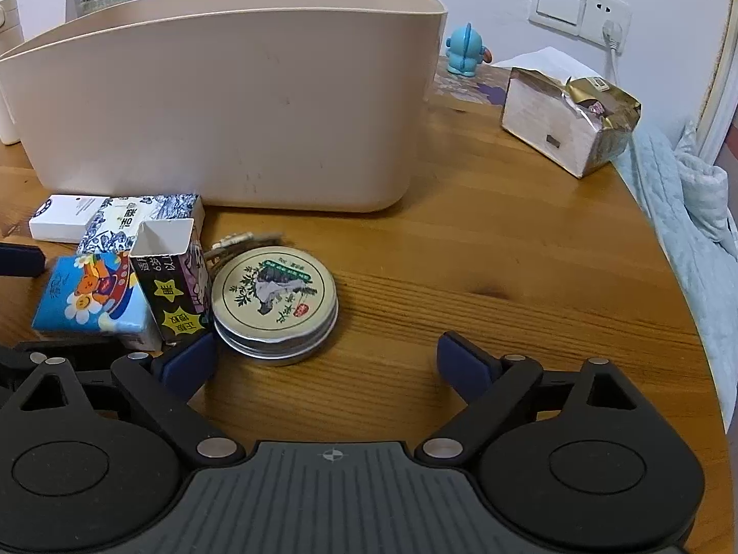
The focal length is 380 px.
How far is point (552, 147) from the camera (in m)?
0.286
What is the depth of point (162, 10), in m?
0.295
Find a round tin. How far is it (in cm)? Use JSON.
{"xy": [274, 295], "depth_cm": 15.3}
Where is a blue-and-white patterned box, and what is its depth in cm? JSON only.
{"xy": [111, 231], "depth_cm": 17.9}
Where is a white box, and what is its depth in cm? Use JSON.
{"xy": [63, 217], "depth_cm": 19.8}
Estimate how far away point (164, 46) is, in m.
0.142
